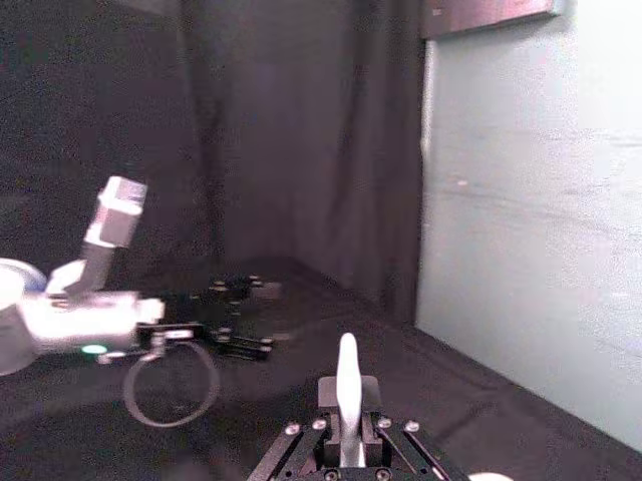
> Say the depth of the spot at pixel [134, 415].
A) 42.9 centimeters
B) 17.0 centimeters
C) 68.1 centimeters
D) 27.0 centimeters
A)
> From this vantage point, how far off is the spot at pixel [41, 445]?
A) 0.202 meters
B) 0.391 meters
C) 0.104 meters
B)
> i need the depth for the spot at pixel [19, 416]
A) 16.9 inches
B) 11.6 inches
A)
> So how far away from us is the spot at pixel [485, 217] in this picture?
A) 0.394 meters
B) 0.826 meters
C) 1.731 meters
B)
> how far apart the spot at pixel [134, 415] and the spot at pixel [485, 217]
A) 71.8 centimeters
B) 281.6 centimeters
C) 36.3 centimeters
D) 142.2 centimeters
A)
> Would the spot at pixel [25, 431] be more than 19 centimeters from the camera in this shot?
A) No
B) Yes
B)
